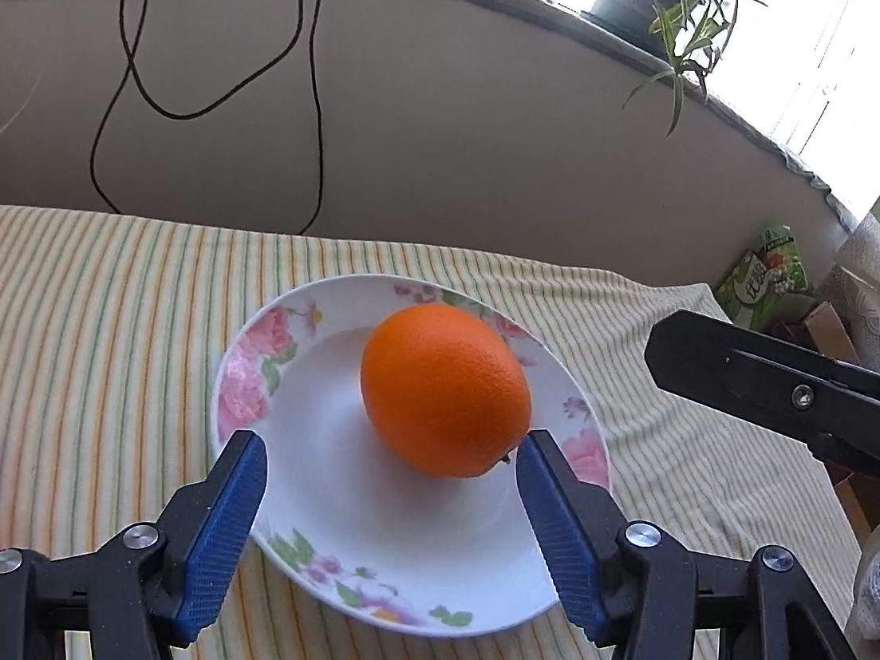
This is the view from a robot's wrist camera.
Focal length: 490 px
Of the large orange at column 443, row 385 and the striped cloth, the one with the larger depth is the striped cloth.
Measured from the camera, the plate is 175 mm away.
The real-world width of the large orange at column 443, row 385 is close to 60 mm.
